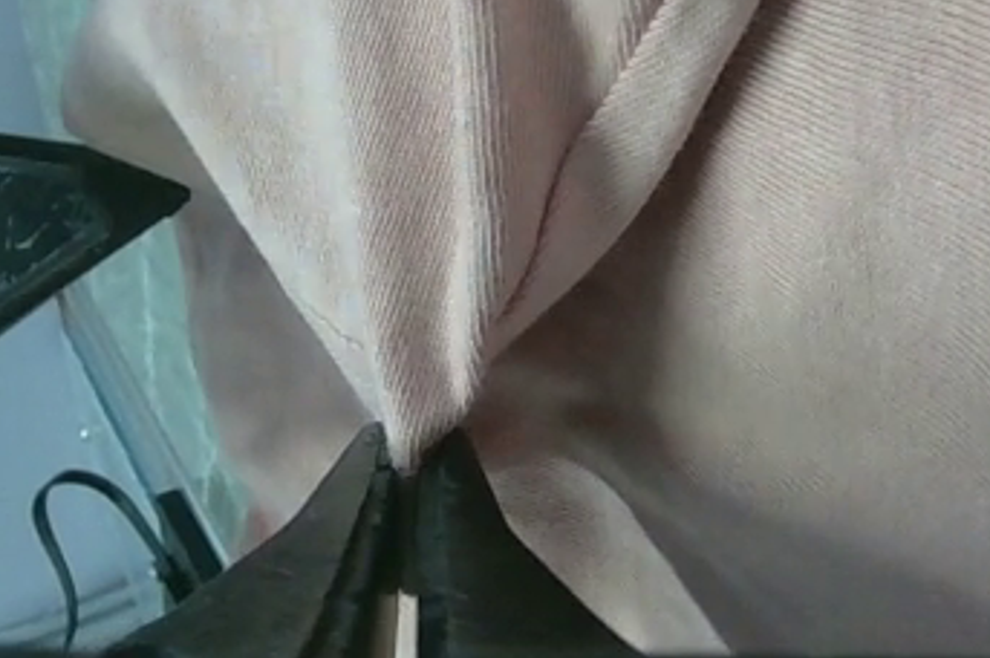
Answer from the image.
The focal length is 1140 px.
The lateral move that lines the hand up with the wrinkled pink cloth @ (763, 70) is 0.031 m right.
